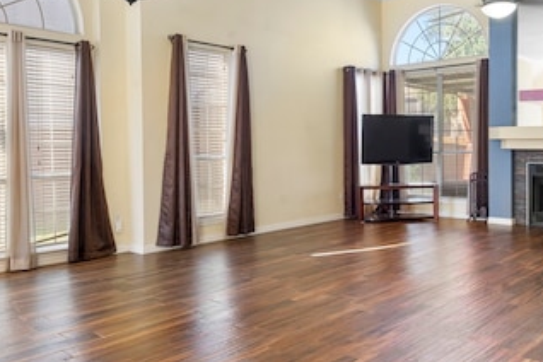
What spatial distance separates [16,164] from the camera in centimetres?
518

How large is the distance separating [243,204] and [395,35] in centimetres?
395

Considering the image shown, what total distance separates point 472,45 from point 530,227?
277 centimetres

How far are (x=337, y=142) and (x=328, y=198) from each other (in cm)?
85

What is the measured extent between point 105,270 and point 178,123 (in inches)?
66.8

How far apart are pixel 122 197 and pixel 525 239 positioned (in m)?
4.53

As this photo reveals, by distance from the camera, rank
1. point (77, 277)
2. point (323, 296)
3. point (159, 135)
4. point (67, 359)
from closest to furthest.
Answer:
1. point (67, 359)
2. point (323, 296)
3. point (77, 277)
4. point (159, 135)

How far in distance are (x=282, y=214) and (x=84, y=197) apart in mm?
2747

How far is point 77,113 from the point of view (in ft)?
18.0

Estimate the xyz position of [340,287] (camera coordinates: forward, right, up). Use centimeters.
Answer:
(438, 56, -83)

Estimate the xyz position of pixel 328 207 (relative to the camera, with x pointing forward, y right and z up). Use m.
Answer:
(8.09, 0.87, -0.37)

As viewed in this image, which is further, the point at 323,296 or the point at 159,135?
the point at 159,135

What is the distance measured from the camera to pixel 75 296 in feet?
14.4

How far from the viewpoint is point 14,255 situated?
529 centimetres

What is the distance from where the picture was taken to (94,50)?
5.66 m

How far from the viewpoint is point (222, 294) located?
430 centimetres

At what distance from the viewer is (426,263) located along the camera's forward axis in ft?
16.7

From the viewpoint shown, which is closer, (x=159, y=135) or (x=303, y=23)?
(x=159, y=135)

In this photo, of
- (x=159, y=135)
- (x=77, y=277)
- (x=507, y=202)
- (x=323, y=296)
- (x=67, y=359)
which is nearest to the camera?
(x=67, y=359)

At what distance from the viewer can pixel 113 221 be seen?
5.99 meters

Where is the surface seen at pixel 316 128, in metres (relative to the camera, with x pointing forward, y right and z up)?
(7.82, 0.67, 0.77)

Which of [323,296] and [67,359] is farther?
[323,296]

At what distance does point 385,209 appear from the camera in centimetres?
819
